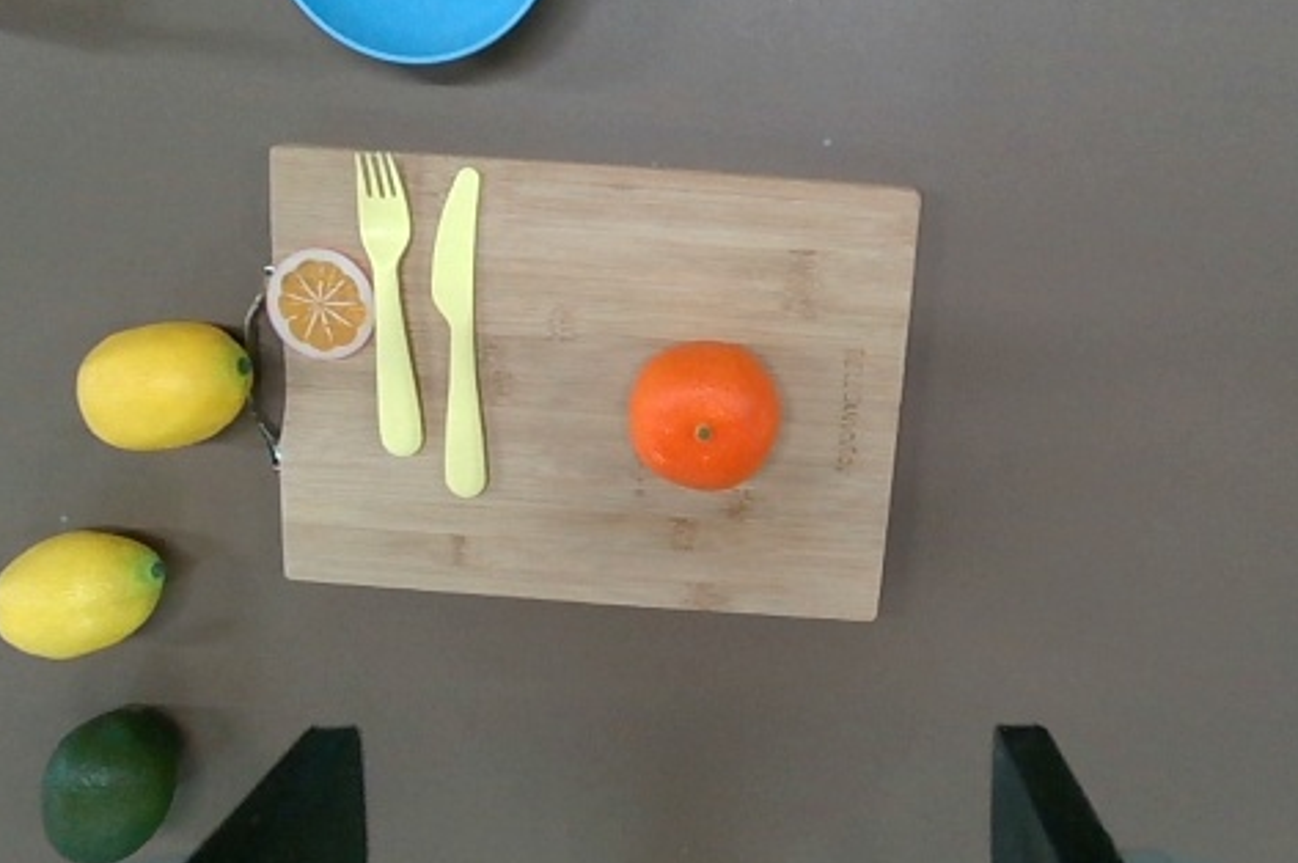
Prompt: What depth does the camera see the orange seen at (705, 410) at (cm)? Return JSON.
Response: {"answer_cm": 50.9}

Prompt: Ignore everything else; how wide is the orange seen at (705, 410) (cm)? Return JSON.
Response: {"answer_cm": 7.2}

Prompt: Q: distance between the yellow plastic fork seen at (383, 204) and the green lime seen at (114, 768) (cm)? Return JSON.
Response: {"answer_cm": 34.9}

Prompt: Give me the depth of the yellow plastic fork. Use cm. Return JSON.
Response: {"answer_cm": 53.9}

